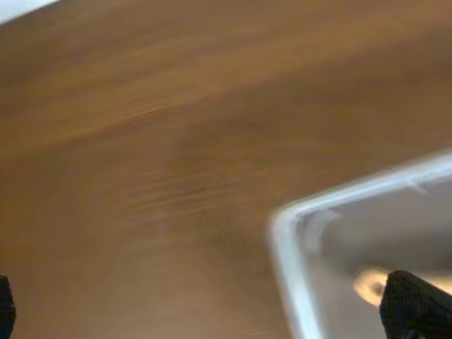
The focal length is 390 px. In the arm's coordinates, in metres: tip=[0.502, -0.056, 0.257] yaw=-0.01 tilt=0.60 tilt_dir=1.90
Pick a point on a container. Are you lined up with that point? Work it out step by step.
Container: pixel (414, 219)
Where the gripper would land, going straight down: (265, 224)
Error right in the image ≈ 0.124 m
Error up in the image ≈ 0.006 m
Image right, in the arm's axes = (cos(yaw), sin(yaw)) = (cos(-0.01), sin(-0.01)) = (1.000, -0.010)
Image up, in the arm's axes = (-sin(yaw), cos(yaw)) = (0.010, 1.000)
Move = error right × image right + error up × image up = 0.124 × (1.000, -0.010) + 0.006 × (0.010, 1.000) = (0.124, 0.005) m
Goal = tip + move = (0.502, -0.056) + (0.124, 0.005) = (0.626, -0.051) m
Distance to move = √(0.124² + 0.005²) = 0.124 m
Lined up (within 0.02 m)? 0.124 ≥ 0.02, so no
